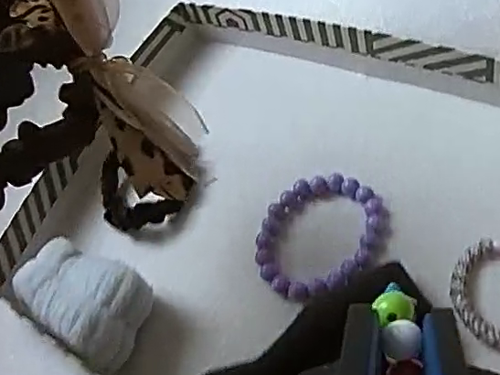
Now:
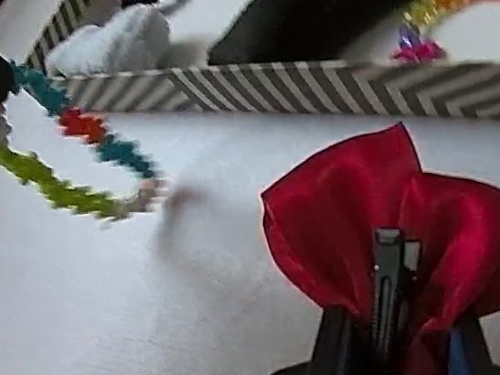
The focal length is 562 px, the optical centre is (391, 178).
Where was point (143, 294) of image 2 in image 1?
out of view
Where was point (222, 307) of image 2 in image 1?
out of view
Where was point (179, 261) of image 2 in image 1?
out of view
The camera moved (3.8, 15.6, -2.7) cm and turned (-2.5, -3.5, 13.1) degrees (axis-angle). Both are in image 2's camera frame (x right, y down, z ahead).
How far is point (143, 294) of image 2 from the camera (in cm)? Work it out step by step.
Same point in image 1: out of view, so can't triangulate
Estimated depth ~ 22.9 cm
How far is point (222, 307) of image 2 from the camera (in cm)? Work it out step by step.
Same point in image 1: out of view, so can't triangulate
Estimated depth ~ 21.4 cm
